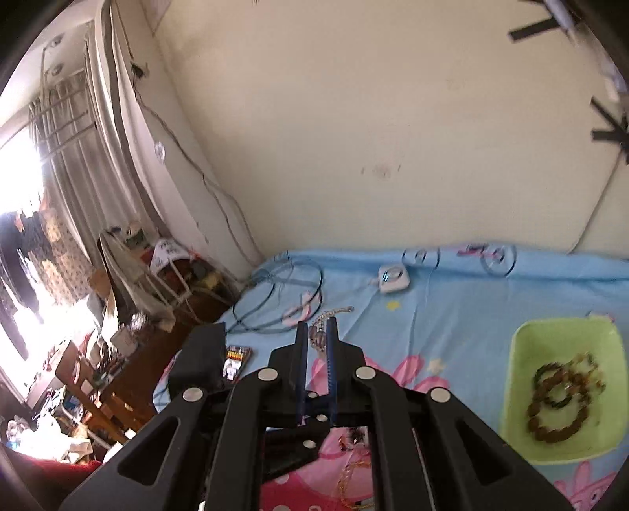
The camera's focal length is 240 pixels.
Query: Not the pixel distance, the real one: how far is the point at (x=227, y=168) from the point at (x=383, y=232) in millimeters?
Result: 520
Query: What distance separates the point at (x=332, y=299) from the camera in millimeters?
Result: 512
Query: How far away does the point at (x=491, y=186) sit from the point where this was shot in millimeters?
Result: 306
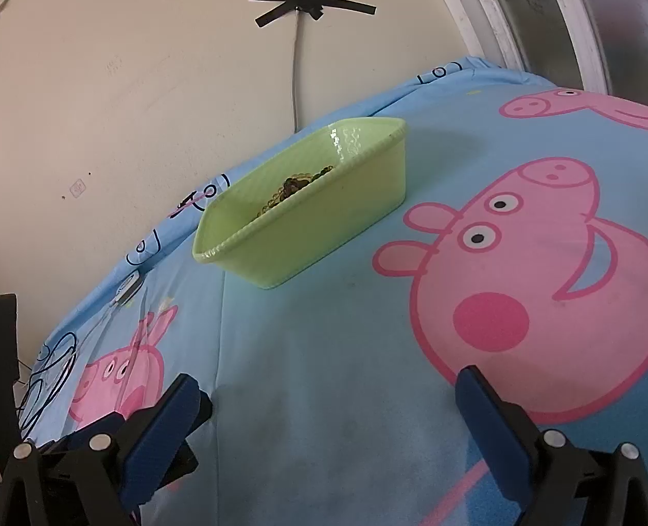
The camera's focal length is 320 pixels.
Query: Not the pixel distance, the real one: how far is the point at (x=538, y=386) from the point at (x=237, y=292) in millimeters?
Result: 223
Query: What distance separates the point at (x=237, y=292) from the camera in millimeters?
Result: 254
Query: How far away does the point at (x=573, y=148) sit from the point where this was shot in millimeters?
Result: 171
